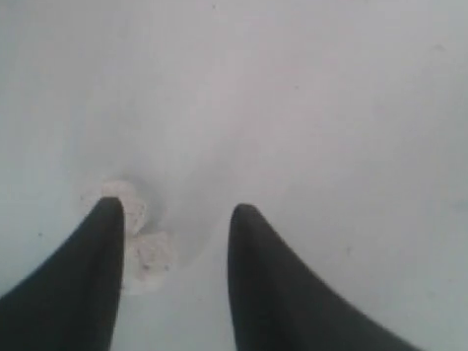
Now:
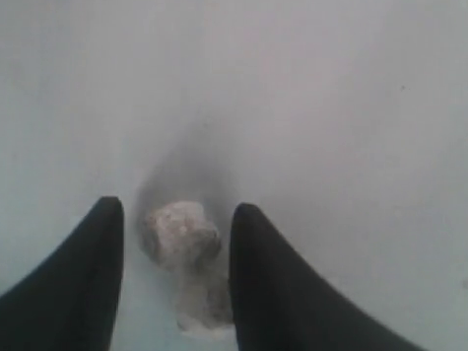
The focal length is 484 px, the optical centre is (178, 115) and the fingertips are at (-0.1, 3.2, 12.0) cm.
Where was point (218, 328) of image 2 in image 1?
[149, 280]
